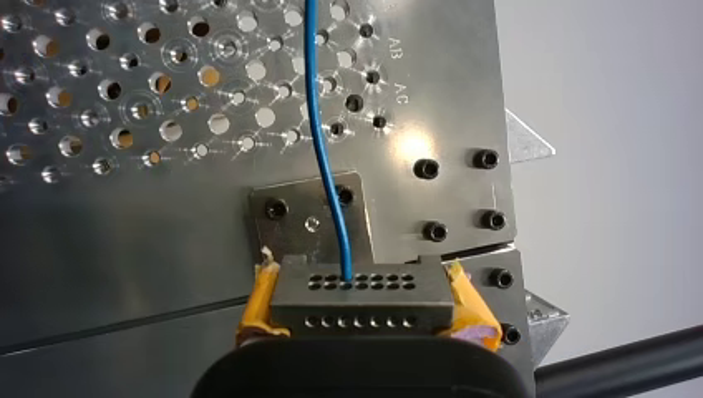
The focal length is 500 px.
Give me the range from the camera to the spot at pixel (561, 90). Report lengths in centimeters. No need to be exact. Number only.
27
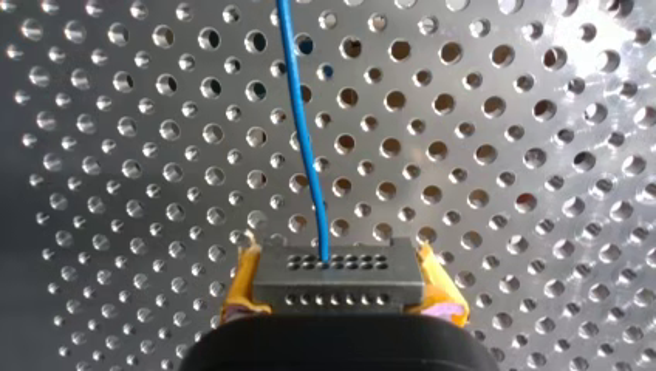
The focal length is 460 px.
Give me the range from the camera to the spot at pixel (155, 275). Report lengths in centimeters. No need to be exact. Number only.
24
